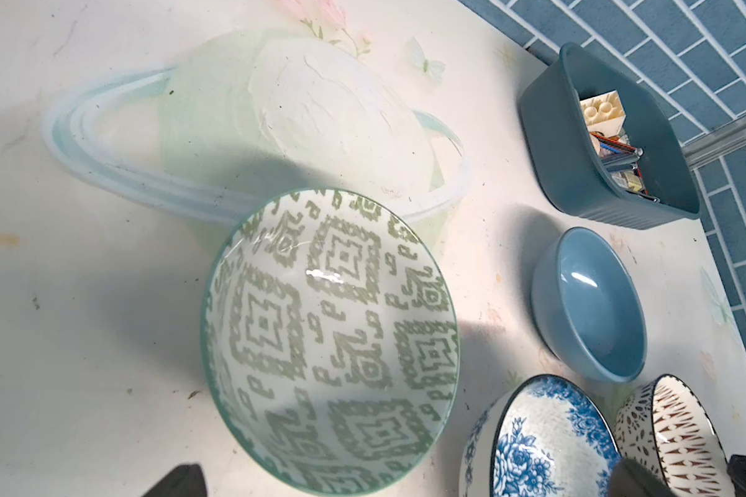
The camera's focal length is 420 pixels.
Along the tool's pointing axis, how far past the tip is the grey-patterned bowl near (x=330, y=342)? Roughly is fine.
around 9 centimeters
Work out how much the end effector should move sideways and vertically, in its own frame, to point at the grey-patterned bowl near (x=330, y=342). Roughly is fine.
left 4 centimeters, then down 5 centimeters
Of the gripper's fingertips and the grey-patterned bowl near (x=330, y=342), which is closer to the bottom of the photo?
the gripper's fingertips
